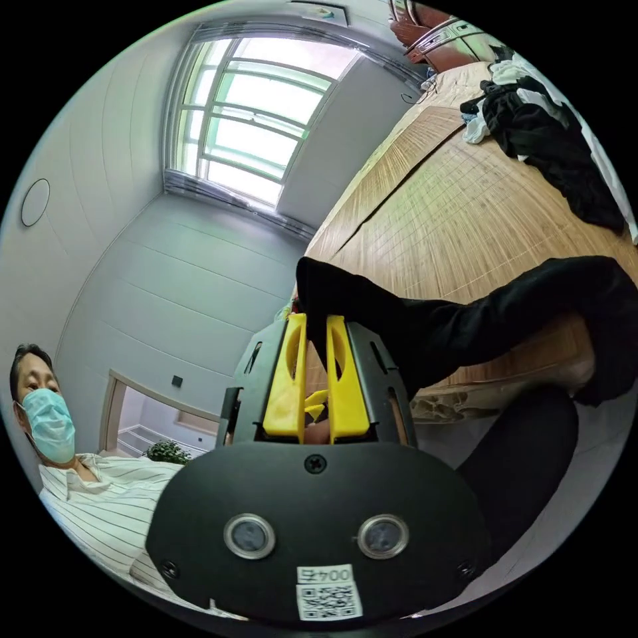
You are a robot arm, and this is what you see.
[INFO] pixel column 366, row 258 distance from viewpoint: 627 mm.
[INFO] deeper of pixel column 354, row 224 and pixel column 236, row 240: Pixel column 236, row 240.
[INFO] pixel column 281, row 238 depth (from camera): 2816 mm.
